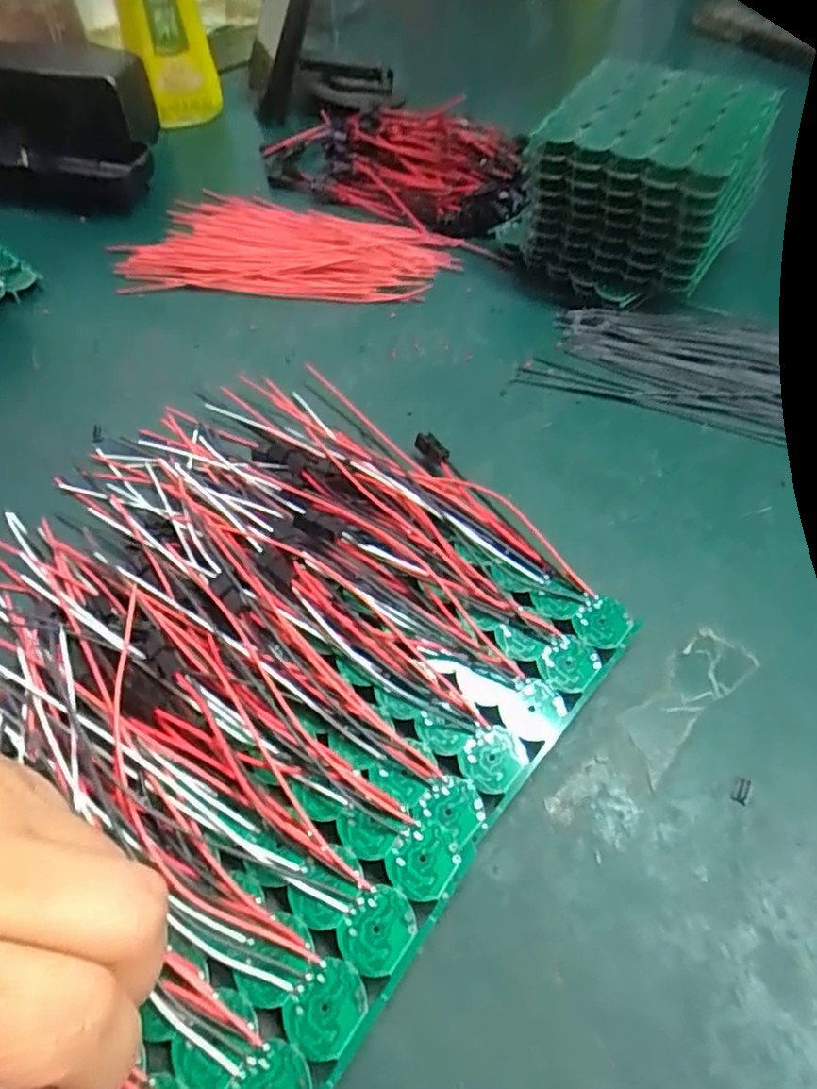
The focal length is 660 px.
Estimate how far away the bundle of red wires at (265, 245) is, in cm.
39.3
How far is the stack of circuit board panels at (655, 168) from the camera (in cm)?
34.3
